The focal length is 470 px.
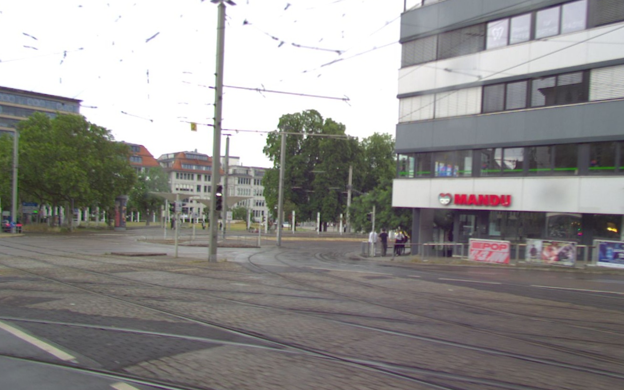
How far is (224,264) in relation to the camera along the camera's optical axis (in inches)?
779

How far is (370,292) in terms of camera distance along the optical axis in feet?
33.4

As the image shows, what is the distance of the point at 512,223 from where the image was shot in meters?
26.9

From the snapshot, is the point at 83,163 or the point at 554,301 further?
the point at 83,163

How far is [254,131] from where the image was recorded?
21558 millimetres

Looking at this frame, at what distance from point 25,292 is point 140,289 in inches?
92.7

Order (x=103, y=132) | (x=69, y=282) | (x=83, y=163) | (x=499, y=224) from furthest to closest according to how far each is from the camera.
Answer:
(x=103, y=132)
(x=83, y=163)
(x=499, y=224)
(x=69, y=282)

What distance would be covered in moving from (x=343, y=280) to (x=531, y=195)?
12.7m

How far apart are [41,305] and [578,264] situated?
1719cm

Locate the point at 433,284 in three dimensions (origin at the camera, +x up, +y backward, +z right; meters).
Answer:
(-2.18, -11.56, 3.07)

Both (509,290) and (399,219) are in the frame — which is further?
(399,219)

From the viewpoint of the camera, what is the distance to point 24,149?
193ft

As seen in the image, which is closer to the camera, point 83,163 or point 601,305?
point 601,305

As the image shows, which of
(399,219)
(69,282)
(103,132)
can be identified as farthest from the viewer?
(103,132)

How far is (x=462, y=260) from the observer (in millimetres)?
20283

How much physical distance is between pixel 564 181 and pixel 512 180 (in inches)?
93.2

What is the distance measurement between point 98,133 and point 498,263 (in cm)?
5922

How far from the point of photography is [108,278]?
539 inches

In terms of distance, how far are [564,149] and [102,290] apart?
934 inches

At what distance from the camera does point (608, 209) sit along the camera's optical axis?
1874cm

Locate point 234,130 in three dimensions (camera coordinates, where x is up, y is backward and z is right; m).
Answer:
(2.76, -21.36, -3.36)

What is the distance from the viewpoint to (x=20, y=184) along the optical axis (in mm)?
62721

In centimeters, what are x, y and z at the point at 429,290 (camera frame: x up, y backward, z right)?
(-207, -1030, 263)
